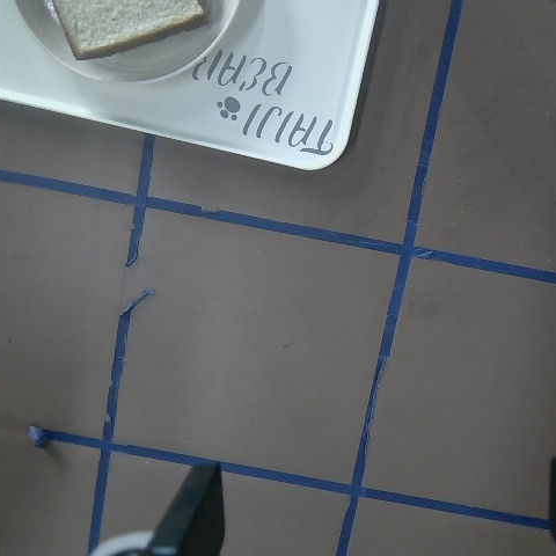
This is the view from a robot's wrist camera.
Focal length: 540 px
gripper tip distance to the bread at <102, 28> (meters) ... 0.431
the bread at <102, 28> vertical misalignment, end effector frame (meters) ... up by 0.228
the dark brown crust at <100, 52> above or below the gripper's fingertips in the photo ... above
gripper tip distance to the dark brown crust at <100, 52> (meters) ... 0.427
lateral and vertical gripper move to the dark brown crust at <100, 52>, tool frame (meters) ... left by 0.212, then up by 0.210
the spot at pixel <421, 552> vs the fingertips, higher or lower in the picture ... lower
